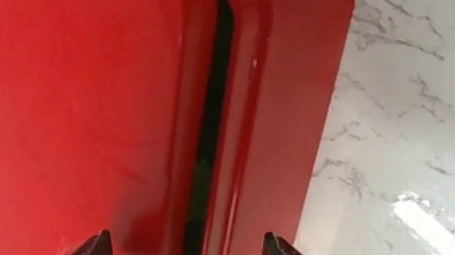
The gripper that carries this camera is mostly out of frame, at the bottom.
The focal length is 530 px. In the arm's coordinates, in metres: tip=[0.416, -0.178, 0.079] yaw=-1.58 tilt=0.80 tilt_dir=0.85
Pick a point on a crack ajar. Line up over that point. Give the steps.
Crack ajar: pixel (199, 199)
Where the gripper would land: (185, 248)
Error right in the image ~ 0.009 m
Error up in the image ~ 0.019 m
Image right, in the arm's axes = (cos(yaw), sin(yaw)) = (cos(-1.58), sin(-1.58)) = (-0.009, -1.000)
Image up, in the arm's axes = (-sin(yaw), cos(yaw)) = (1.000, -0.009)
Move = error right * image right + error up * image up = 0.009 * (-0.009, -1.000) + 0.019 * (1.000, -0.009) = (0.019, -0.009) m
Target = tip + move = (0.416, -0.178) + (0.019, -0.009) = (0.435, -0.187) m
Length of the move = sqrt(0.019**2 + (-0.009)**2) = 0.021 m
Lined up already (within 0.02 m)? 0.021 >= 0.02, so no
